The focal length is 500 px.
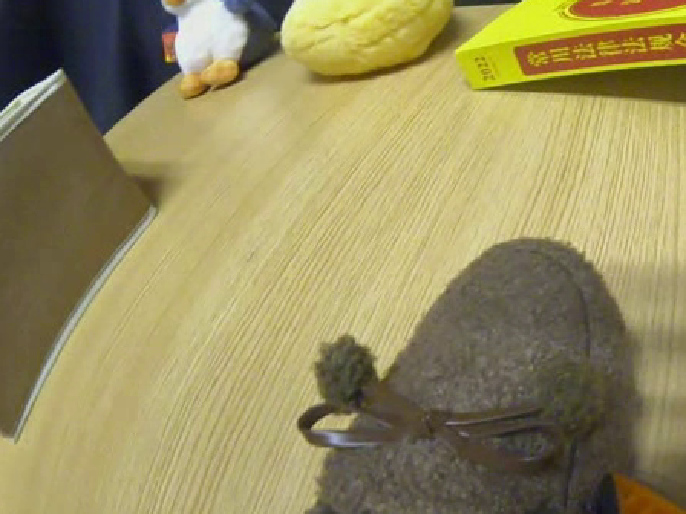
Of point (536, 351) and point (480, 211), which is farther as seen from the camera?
point (480, 211)

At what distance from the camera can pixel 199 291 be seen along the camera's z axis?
343 millimetres

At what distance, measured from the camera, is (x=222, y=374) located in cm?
28.3

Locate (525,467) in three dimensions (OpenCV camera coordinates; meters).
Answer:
(0.042, 0.062, 0.112)

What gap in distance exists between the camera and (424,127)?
364 mm

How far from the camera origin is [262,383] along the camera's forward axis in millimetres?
264

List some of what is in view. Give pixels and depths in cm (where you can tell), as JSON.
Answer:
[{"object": "penguin plush", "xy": [210, 22], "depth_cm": 57.9}, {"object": "yellow book", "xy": [646, 23], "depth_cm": 24.8}, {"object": "yellow bun-shaped cushion", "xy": [368, 14], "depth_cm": 40.9}, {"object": "fuzzy brown shoe", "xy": [493, 383], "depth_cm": 13.7}, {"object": "brown storage box", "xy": [11, 247]}]

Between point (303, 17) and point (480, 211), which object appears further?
point (303, 17)

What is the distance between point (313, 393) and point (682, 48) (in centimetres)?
32.2

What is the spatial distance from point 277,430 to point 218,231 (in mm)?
195

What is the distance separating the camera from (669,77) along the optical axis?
0.31m

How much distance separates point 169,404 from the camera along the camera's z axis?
0.940 feet

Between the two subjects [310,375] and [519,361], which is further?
[310,375]

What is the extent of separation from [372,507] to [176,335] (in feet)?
0.79

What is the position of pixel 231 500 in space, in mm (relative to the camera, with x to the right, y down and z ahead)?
(-70, 132, 225)

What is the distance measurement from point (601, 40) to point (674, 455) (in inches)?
11.72

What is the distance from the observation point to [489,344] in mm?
148

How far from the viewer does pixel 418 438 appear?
126 mm
